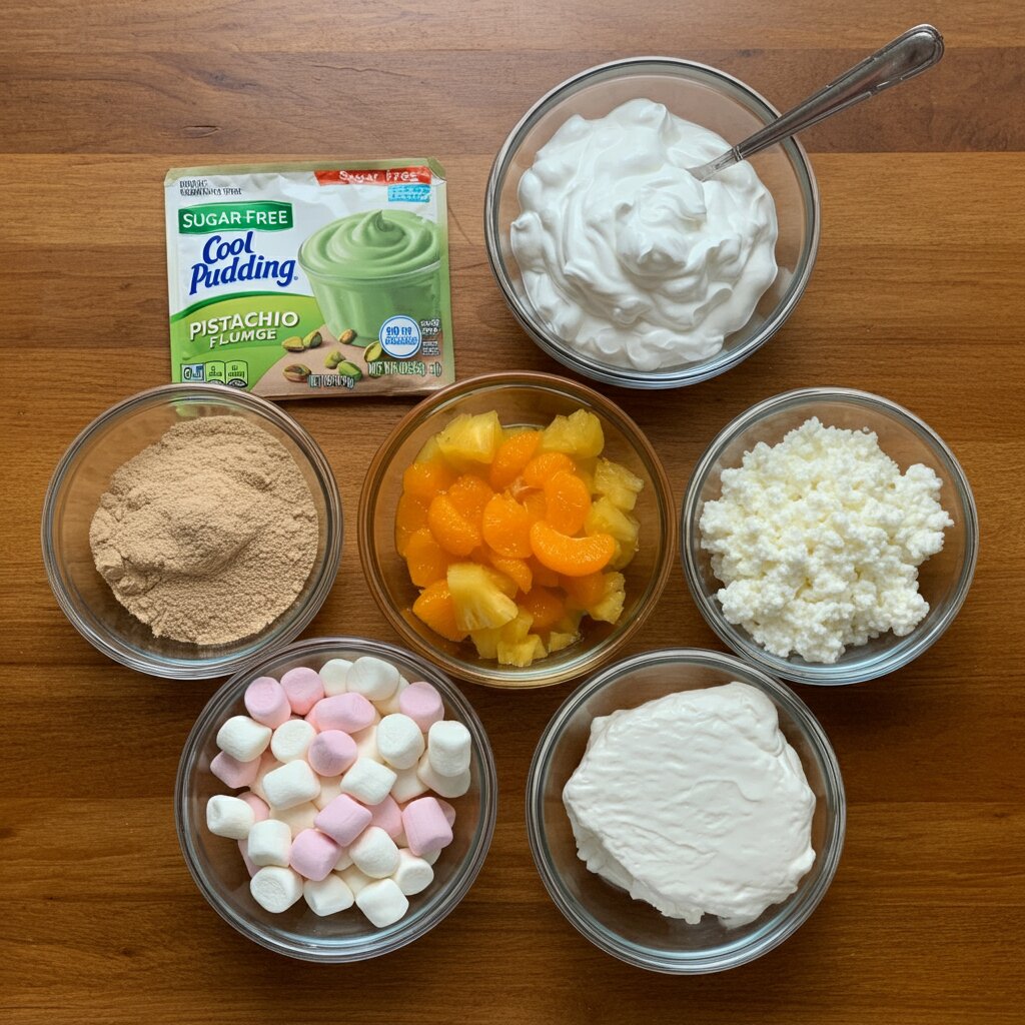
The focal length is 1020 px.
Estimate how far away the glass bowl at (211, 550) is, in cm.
42.4
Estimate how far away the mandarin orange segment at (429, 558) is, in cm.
41.3
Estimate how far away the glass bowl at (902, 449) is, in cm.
42.4
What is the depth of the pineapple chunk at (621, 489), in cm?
42.0
